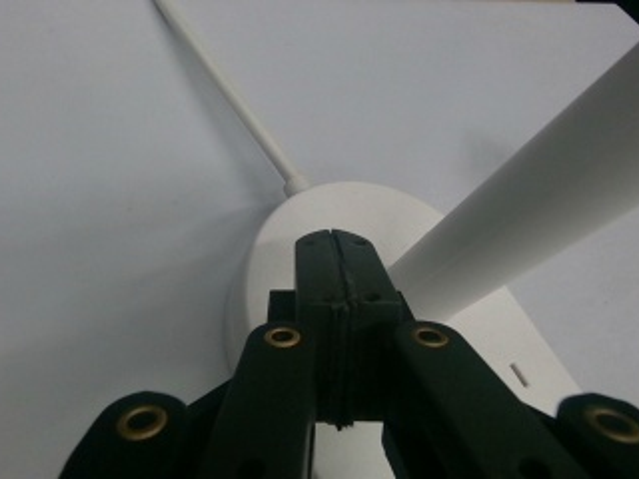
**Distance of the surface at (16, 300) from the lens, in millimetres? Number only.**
124

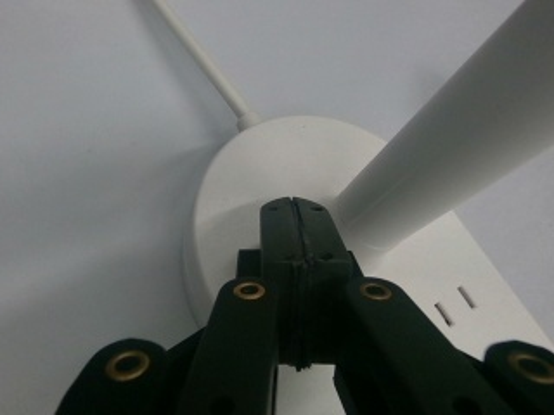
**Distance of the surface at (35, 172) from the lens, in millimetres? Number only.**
130

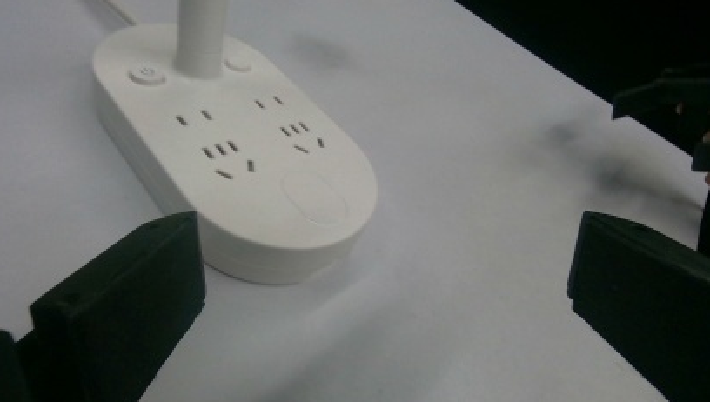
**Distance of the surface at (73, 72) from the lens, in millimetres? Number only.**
215

